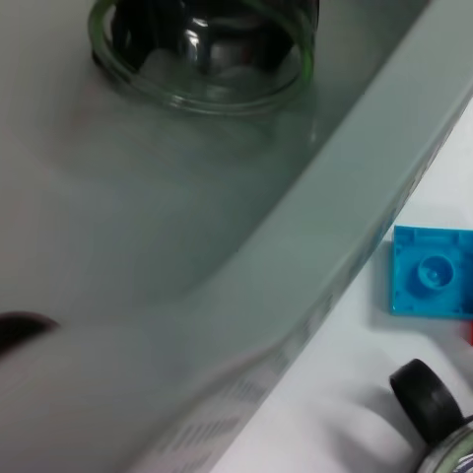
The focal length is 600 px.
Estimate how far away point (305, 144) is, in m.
0.235
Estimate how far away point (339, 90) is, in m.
0.242
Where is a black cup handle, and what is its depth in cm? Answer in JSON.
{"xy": [427, 401], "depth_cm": 18.1}
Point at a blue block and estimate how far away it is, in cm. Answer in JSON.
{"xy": [438, 261], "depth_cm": 21.8}
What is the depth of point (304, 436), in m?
0.211
